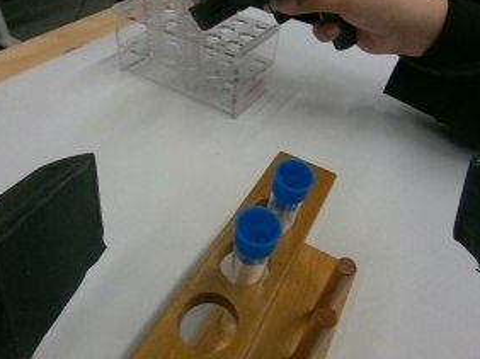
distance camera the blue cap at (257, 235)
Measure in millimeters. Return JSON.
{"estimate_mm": 126}
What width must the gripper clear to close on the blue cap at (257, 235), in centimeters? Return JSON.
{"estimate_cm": 1.5}
